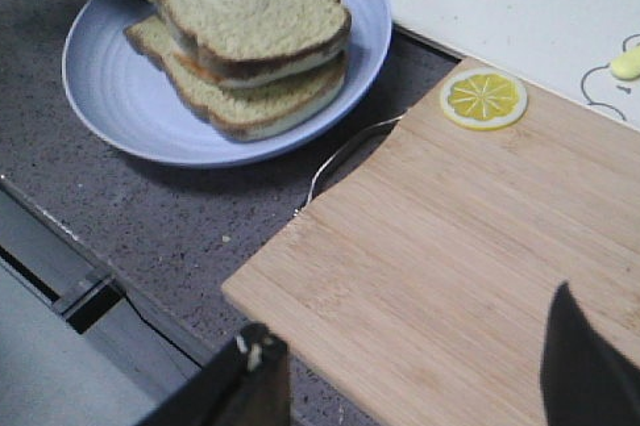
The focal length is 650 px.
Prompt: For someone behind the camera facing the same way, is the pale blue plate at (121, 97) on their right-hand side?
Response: no

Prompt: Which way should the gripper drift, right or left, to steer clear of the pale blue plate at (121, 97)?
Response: right

